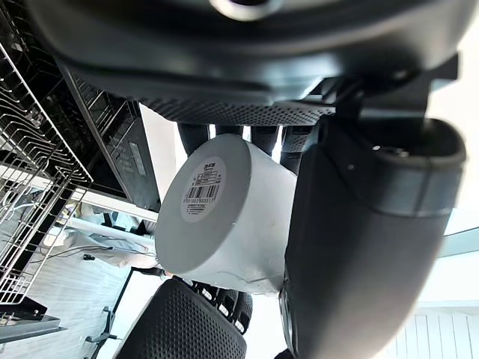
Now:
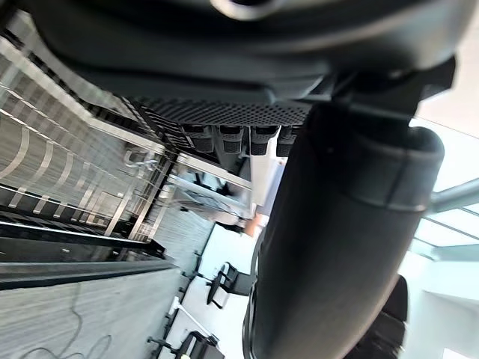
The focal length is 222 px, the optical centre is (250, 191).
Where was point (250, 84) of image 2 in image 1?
on the gripper
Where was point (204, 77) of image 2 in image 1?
on the gripper
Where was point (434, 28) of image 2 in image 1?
on the gripper
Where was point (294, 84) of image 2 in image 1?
on the gripper
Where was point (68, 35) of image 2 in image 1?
on the gripper
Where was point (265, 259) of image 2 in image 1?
on the gripper
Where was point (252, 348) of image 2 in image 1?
on the gripper
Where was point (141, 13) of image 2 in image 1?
on the gripper
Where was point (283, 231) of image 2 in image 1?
on the gripper
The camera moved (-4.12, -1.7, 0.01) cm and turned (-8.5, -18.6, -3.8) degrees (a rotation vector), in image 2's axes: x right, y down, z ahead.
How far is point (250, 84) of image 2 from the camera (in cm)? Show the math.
Same point in image 1: it moves with the camera, so can't triangulate
Depth by eye ≈ 4.9 cm
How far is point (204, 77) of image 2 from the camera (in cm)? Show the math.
Same point in image 1: it moves with the camera, so can't triangulate
Depth by eye ≈ 4.8 cm
